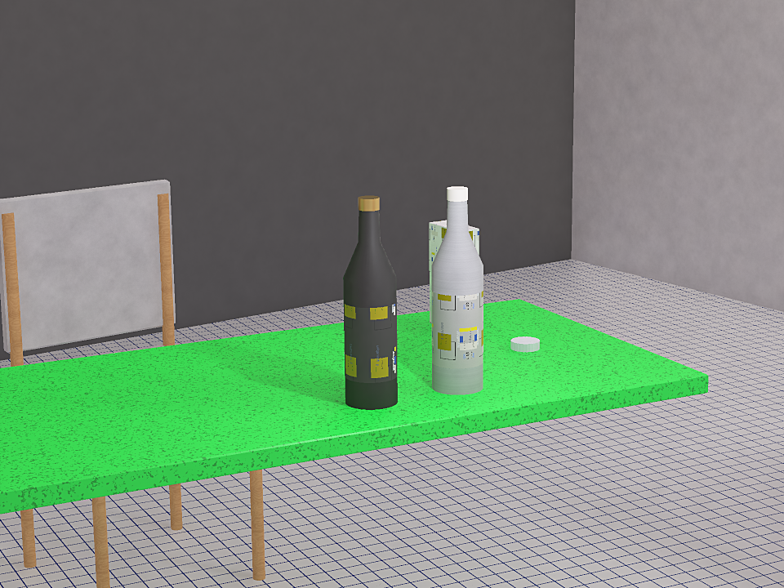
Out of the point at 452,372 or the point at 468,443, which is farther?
the point at 468,443

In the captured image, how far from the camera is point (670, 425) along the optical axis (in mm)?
4771

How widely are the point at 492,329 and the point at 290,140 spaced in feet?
10.85

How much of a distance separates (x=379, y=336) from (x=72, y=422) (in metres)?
0.45

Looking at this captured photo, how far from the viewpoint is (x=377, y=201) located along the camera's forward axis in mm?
2344

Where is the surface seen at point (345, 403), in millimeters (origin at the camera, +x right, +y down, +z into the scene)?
(-67, 158, 2413)

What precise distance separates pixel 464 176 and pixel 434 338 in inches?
161.86

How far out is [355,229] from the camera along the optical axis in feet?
20.56

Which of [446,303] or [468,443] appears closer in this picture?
[446,303]

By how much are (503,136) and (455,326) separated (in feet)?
13.94

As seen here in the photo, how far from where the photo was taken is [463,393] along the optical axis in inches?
96.49

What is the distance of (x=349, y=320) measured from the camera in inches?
93.25

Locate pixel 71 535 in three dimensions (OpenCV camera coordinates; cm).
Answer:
(-76.8, 57.8, 400.0)

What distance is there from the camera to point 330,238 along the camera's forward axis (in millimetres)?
6204

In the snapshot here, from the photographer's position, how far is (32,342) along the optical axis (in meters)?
3.72

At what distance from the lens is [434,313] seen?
2446mm
